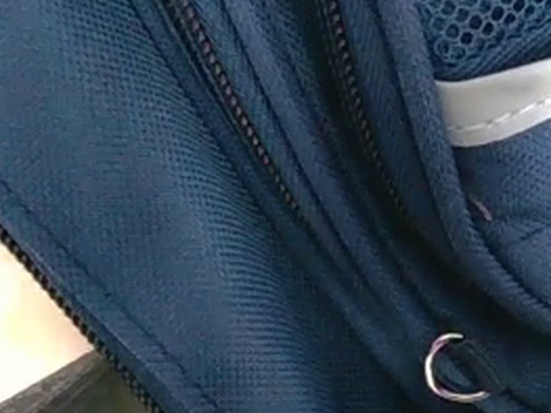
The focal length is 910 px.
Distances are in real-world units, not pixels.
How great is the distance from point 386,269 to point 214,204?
0.91 inches

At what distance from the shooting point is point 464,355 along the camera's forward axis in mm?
122

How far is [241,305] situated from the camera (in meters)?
0.119

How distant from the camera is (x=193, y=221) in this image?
11.5 cm

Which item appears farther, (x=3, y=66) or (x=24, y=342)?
(x=24, y=342)

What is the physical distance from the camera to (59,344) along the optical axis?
15.5cm

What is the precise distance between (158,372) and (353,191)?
3.4cm

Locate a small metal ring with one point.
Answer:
[455, 367]

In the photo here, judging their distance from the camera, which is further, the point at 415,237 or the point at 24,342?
the point at 24,342

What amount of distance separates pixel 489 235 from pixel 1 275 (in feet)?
0.262

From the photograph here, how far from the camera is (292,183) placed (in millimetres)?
113

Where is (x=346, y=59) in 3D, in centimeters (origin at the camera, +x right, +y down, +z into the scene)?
(0.9, -1.7, 10.5)

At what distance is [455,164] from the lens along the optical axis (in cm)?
10.8

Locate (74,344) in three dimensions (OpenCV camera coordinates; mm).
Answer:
(-32, 23, 156)

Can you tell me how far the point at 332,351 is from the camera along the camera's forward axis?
0.124 meters

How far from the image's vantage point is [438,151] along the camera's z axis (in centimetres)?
10.5

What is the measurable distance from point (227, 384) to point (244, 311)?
10mm
